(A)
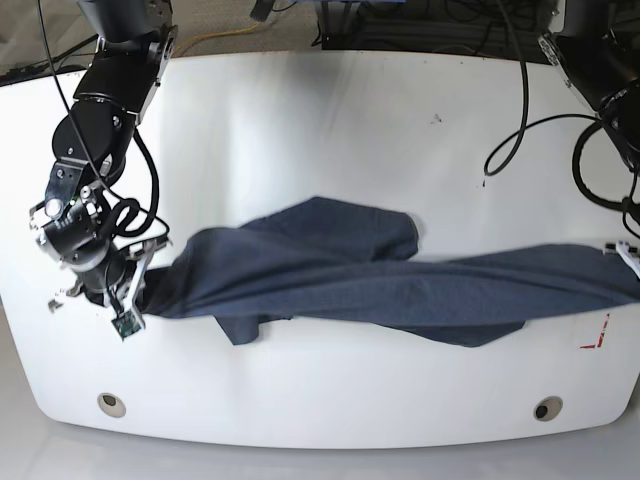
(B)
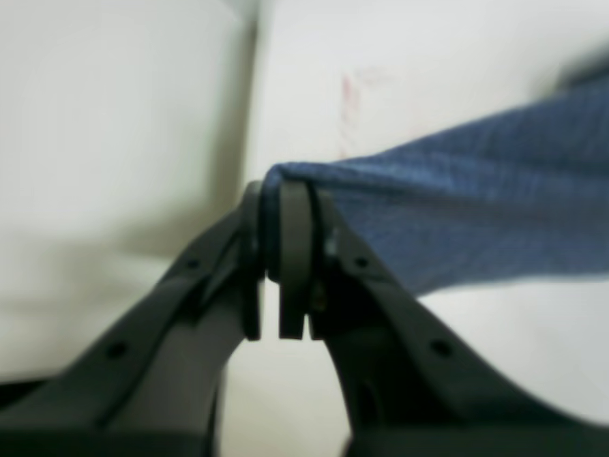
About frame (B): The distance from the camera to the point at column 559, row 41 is 13.1 inches.
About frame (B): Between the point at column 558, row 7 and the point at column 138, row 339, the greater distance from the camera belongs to the point at column 558, row 7.
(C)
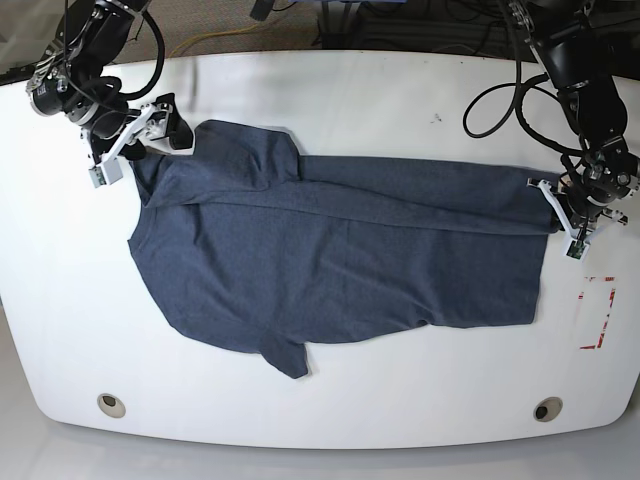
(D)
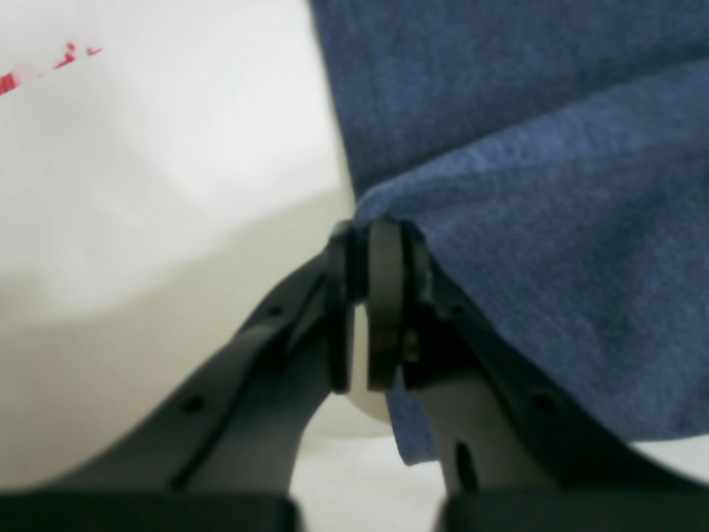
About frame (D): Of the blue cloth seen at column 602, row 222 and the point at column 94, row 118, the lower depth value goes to the blue cloth seen at column 602, row 222.
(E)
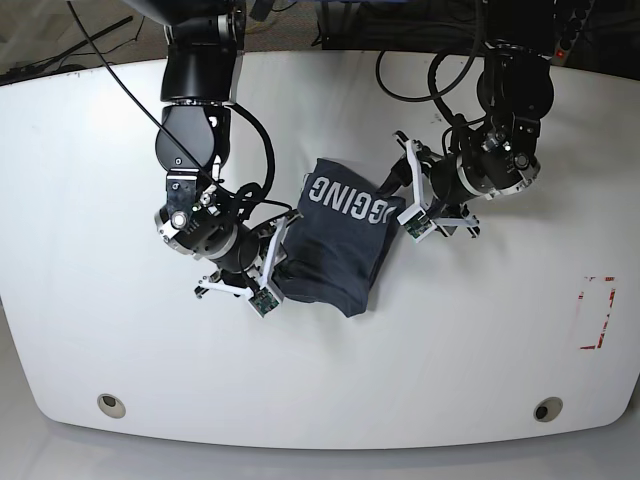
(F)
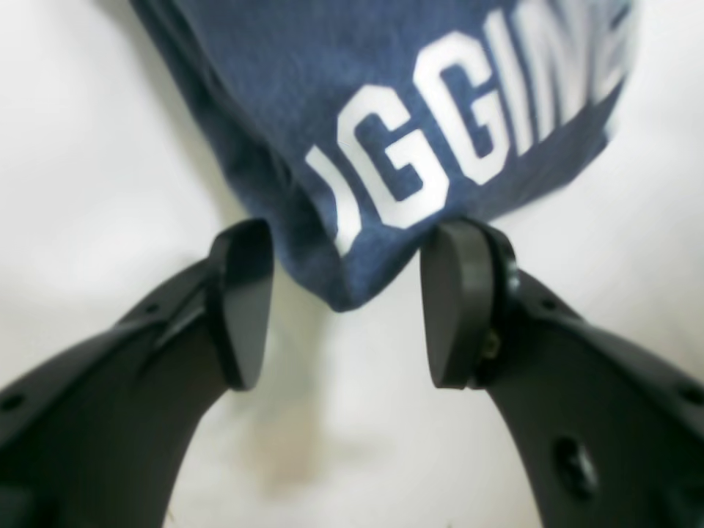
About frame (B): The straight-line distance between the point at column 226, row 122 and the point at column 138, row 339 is 22.1 inches.
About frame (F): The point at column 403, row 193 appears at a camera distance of 4.8 inches.
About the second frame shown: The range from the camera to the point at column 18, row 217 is 15.2 inches.
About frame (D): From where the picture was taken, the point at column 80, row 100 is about 7.6 inches away.
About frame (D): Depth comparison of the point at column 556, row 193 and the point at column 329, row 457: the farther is the point at column 329, row 457.
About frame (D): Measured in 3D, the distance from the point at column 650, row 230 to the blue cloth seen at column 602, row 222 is 0.5 inches.
